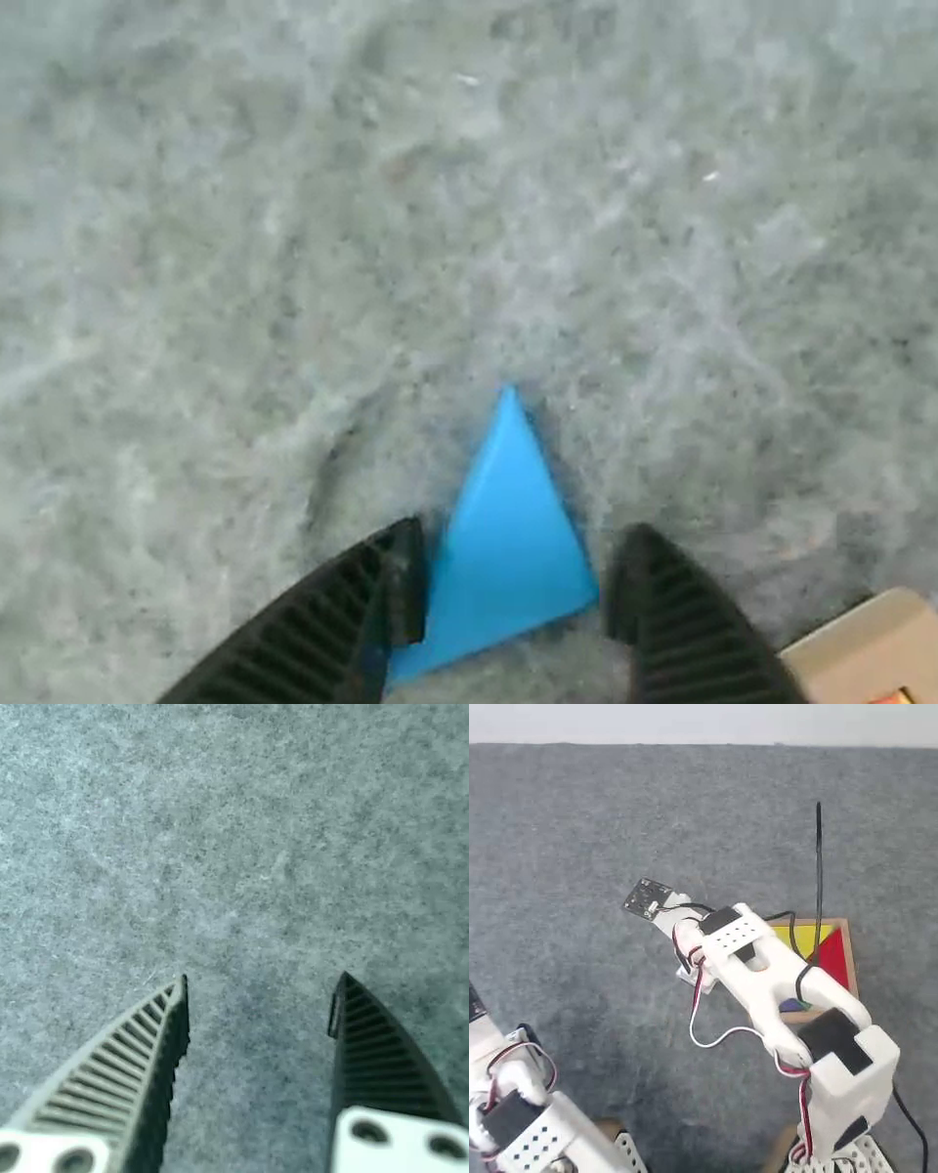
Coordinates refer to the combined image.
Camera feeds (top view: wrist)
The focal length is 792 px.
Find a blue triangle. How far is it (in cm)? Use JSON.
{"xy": [506, 526], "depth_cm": 11.7}
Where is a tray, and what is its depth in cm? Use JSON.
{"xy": [881, 634], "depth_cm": 12.6}
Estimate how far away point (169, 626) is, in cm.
12.3
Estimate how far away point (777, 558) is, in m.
0.128
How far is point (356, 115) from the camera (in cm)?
10.6
